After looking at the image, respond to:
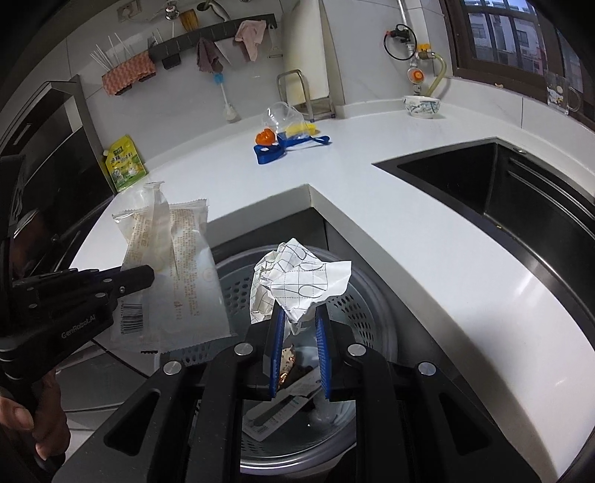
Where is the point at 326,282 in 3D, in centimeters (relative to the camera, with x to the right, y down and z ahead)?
(1.4, 1.4, 11.1)

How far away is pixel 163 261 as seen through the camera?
165mm

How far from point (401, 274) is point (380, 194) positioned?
4.06 inches

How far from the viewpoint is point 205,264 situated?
18.0 centimetres

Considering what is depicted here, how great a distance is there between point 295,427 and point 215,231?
28.7cm

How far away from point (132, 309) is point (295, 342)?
0.836 ft

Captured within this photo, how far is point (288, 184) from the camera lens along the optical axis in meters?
0.284

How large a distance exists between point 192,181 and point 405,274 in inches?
15.86

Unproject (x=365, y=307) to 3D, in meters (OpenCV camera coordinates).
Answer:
(0.072, 0.058, 0.234)

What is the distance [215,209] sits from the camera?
10.88 inches

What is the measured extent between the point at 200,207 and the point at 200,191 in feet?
0.552

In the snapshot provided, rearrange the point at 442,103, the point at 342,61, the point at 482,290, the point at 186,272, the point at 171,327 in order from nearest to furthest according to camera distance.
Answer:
the point at 482,290, the point at 171,327, the point at 186,272, the point at 342,61, the point at 442,103

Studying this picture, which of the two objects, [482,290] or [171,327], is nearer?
[482,290]

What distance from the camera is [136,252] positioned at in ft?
0.499

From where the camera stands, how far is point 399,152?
0.311m

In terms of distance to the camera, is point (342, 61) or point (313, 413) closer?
point (313, 413)

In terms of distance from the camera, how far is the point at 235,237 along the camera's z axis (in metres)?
0.283

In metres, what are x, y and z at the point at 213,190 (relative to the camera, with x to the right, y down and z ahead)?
(-0.132, -0.098, 0.328)

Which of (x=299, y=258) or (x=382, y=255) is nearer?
(x=299, y=258)

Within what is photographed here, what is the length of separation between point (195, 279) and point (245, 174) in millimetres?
229

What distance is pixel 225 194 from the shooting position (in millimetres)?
304

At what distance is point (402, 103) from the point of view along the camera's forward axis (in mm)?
571

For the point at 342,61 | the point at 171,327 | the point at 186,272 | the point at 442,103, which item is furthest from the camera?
the point at 442,103
